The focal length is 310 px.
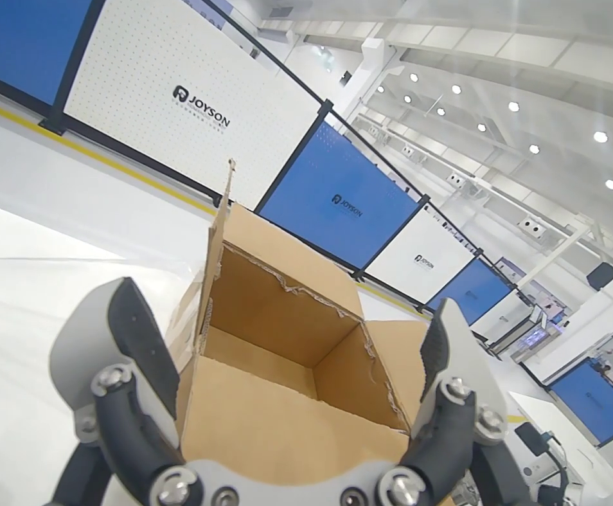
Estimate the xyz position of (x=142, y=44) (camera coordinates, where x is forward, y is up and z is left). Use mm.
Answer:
(1852, 1249, 981)

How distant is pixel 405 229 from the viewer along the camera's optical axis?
11.029ft

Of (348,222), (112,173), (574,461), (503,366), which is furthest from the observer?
(503,366)

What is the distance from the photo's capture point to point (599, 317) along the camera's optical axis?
555.7 cm

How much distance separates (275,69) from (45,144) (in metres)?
1.506

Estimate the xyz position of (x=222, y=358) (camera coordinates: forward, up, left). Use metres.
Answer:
(0.481, -0.172, 0.138)

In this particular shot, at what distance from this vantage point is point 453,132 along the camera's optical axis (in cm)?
960.8

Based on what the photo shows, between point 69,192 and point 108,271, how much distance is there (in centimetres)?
144.4

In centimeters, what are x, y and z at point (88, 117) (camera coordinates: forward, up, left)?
(196.0, 88.5, 141.1)

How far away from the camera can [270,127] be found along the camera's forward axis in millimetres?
2371

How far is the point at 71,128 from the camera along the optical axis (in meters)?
1.955

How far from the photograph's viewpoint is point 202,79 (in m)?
2.061

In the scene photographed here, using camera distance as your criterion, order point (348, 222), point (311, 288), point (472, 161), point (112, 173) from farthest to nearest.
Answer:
point (472, 161)
point (348, 222)
point (112, 173)
point (311, 288)

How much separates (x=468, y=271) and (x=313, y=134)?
2883 mm

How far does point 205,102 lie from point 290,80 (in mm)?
602

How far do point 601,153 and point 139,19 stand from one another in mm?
9802

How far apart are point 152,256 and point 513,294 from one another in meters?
5.252

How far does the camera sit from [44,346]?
0.321m

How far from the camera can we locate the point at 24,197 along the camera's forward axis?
1310mm

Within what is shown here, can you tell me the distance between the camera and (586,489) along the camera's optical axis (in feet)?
1.332

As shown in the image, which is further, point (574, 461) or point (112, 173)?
point (112, 173)

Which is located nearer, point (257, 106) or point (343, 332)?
point (343, 332)
